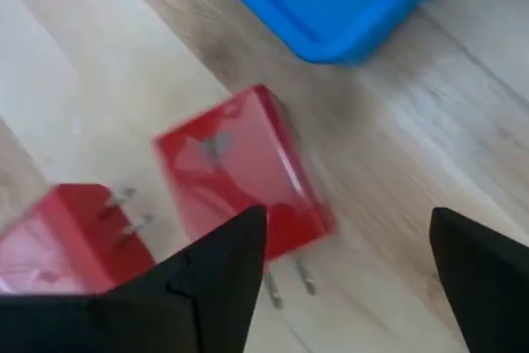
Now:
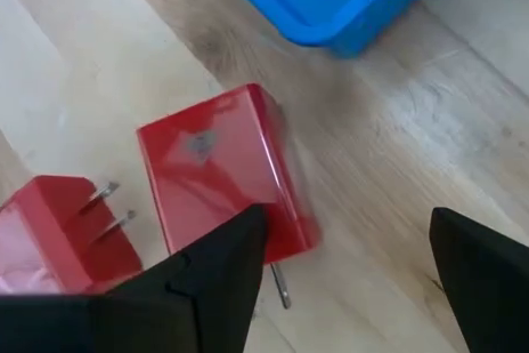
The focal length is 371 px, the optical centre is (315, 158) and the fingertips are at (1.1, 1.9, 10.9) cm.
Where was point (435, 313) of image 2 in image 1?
[438, 309]
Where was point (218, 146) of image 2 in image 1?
[232, 153]
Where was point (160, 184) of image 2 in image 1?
[179, 191]
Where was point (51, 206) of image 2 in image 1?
[72, 213]
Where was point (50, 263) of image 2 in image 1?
[72, 266]
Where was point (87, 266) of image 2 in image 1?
[107, 269]
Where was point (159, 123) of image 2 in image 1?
[175, 134]
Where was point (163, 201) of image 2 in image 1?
[183, 207]
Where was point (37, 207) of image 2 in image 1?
[58, 214]
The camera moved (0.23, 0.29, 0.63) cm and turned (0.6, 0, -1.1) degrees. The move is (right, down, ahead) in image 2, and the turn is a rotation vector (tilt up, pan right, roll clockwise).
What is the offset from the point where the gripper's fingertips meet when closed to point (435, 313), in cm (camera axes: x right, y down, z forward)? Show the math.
In image 1: (438, 309)
Lens distortion: small
Without the rotation = (438, 309) rotated by (-0.6, 0, 1.1) degrees = (436, 316)
Shift in y = 316 − 313 = 3 px, too small to triangulate
Depth by eye ≈ 12.1 cm
Right of the camera = (x − centre x) × depth / focal length = (435 − 315) × 12.1 / 371 = 3.9 cm
Down from the camera = (y − centre y) × depth / focal length = (313 − 158) × 12.1 / 371 = 5.1 cm
Offset = (right, down, depth) − fingertips = (3.9, 5.1, 12.1) − (1.1, 1.9, 10.9) = (2.8, 3.2, 1.2) cm
Between the fingers? no
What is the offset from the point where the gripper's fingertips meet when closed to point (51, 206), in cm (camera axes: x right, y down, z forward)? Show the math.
In image 1: (72, 213)
Lens distortion: small
Without the rotation = (72, 213) rotated by (-0.6, 0, 1.1) degrees = (71, 212)
Shift in x = 71 − 51 = 20 px
Pixels from centre = 71 − 315 = -244 px
Depth = (focal length × move right − pixels from centre × move ahead) / shift = (371 × 0.23 − (-244) × 0.63) / 20 = (85.33 − (-153.72)) / 20 = 239.05 / 20 = 12.0 cm
Right of the camera = (x − centre x) × depth / focal length = (51 − 315) × 12.0 / 371 = -8.5 cm
Down from the camera = (y − centre y) × depth / focal length = (206 − 158) × 12.0 / 371 = 1.6 cm
Offset = (right, down, depth) − fingertips = (-8.5, 1.6, 12.0) − (1.1, 1.9, 10.9) = (-9.6, -0.3, 1.1) cm
Between the fingers? no
